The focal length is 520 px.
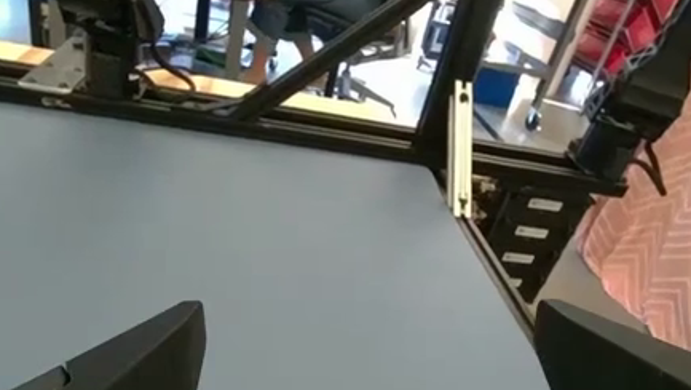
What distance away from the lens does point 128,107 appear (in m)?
0.549

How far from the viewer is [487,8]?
57.5 centimetres

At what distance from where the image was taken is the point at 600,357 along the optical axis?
85mm

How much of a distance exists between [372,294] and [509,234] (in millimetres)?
399

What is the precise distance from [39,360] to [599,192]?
704 millimetres

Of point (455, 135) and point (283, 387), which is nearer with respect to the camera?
point (283, 387)

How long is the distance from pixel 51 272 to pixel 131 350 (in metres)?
0.310

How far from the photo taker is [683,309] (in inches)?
86.39

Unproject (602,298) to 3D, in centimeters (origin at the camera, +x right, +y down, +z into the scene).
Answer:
(124.8, 50.4, 252.6)

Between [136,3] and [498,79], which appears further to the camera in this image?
[498,79]

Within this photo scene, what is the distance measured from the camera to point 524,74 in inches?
154.12

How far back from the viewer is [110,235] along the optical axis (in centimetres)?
38.8

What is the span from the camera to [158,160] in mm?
511

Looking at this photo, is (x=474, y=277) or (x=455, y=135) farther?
(x=455, y=135)

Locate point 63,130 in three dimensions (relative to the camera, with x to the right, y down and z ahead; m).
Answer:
(-0.282, -0.064, 0.507)

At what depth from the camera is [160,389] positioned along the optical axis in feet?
0.264

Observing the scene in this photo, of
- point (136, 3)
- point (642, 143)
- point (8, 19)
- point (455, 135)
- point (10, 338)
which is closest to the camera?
point (10, 338)

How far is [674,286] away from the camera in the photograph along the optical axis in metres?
2.265

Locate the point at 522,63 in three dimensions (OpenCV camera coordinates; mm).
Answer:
(1331, -985, 4036)

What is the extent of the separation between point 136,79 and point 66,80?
70 millimetres

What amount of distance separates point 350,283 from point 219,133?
10.88 inches

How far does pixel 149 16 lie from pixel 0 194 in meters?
0.230

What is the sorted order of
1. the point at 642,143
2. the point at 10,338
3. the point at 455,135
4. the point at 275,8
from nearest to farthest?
the point at 10,338
the point at 455,135
the point at 642,143
the point at 275,8
